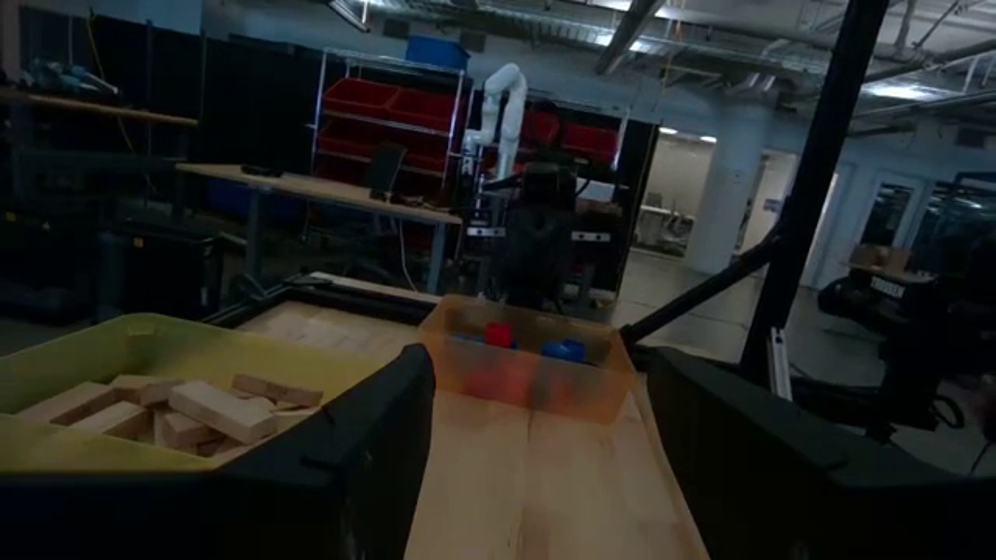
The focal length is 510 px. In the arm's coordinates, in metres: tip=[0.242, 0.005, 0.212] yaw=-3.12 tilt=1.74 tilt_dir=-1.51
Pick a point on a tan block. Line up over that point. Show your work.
Tan block: pixel (277, 391)
Spot straight below the gripper: below the image
Offset right in the image ≈ -0.185 m
Offset up in the image ≈ 0.328 m
Image right, in the arm's axes = (cos(yaw), sin(yaw)) = (cos(-3.12), sin(-3.12)) = (-1.000, -0.022)
Image up, in the arm's axes = (-sin(yaw), cos(yaw)) = (0.022, -1.000)
Move = offset right × image right + offset up × image up = -0.185 × (-1.000, -0.022) + 0.328 × (0.022, -1.000) = (0.192, -0.324) m
New position = tip + move = (0.242, 0.005) + (0.192, -0.324) = (0.434, -0.319) m
Length of the move = √(0.192² + (-0.324)²) = 0.377 m
Lined up already (within 0.02 m)? 0.377 ≥ 0.02, so no
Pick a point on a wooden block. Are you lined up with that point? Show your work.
Wooden block: pixel (78, 403)
Spot straight below the gripper: below the image
Offset right in the image ≈ -0.307 m
Offset up in the image ≈ 0.255 m
Image right, in the arm's axes = (cos(yaw), sin(yaw)) = (cos(-3.12), sin(-3.12)) = (-1.000, -0.022)
Image up, in the arm's axes = (-sin(yaw), cos(yaw)) = (0.022, -1.000)
Move = offset right × image right + offset up × image up = -0.307 × (-1.000, -0.022) + 0.255 × (0.022, -1.000) = (0.313, -0.248) m
New position = tip + move = (0.242, 0.005) + (0.313, -0.248) = (0.555, -0.243) m
Length of the move = √(0.313² + (-0.248)²) = 0.399 m
Lined up (within 0.02 m)? 0.399 ≥ 0.02, so no
